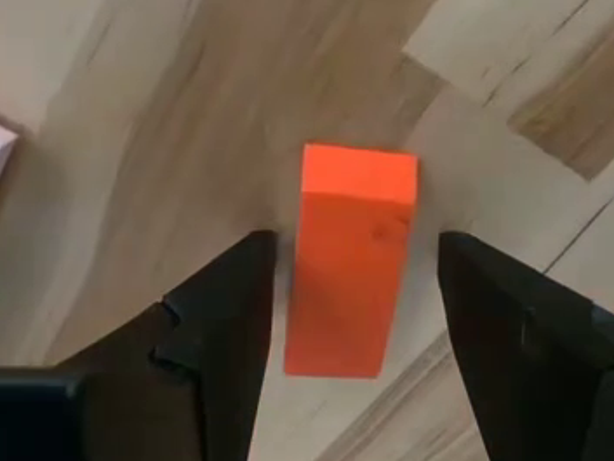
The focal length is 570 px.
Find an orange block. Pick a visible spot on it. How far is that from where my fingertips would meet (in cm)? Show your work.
Where the fingertips would meet: at (368, 259), depth ≈ 11.0 cm
Orange block: at (350, 261), depth ≈ 10.0 cm
Forward = object depth - fingertip depth = 10.0 - 11.0 = -1.0 cm
Right of the fingertips ≈ -0.4 cm
Down from the fingertips ≈ -0.1 cm
Total distance = √(forward² + right² + down²) = √((-1.0)² + (-0.4)² + (-0.1)²) = 1.1 cm
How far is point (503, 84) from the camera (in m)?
0.095
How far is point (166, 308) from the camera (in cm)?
7.2
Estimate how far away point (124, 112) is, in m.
0.096
